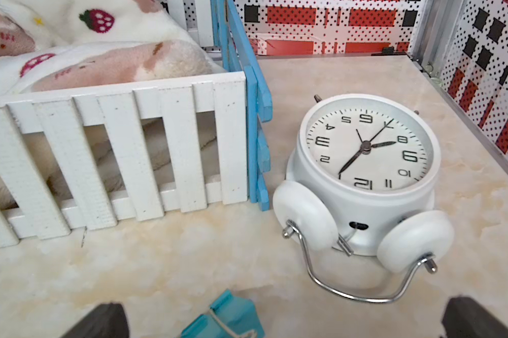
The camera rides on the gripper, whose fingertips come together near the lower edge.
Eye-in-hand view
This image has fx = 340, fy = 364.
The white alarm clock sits 13 cm from the gripper's fingertips.
